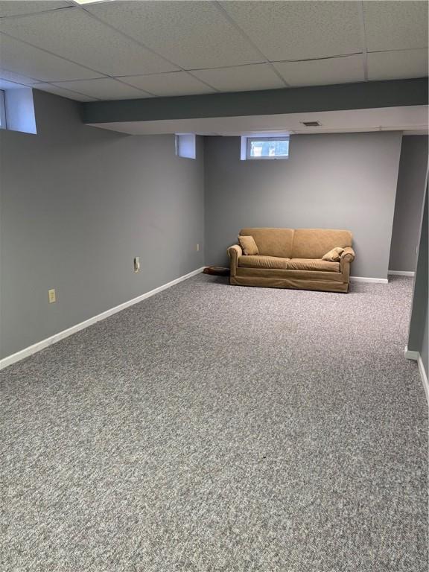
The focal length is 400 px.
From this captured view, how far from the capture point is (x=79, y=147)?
12.7 feet

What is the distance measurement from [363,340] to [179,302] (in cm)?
226

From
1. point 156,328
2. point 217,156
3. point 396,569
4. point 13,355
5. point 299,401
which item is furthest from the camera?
point 217,156

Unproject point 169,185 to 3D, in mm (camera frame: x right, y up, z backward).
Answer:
(-628, 1406, -5613)

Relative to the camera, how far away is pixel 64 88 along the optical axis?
321 centimetres

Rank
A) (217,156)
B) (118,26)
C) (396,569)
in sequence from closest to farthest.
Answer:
1. (396,569)
2. (118,26)
3. (217,156)

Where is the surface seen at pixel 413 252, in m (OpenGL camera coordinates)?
(3.22, 0.55, -6.51)

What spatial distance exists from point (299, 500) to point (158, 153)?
177 inches

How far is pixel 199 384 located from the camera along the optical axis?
2959 mm

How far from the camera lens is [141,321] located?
4.34m

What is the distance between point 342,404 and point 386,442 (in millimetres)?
445

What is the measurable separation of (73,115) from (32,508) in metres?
3.25

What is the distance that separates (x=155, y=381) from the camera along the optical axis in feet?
9.86

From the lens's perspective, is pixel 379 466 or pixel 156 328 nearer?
pixel 379 466

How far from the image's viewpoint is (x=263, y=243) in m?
6.34

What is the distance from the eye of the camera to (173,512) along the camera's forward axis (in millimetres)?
1818

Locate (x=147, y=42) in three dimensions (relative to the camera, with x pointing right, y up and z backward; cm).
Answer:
(-35, 129, -214)

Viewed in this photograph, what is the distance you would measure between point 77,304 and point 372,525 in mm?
3226

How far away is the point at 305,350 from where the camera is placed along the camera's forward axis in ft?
11.8

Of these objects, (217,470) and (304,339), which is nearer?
(217,470)

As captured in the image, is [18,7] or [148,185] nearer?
[18,7]

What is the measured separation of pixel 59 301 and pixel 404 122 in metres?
3.53

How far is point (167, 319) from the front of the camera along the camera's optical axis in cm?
441
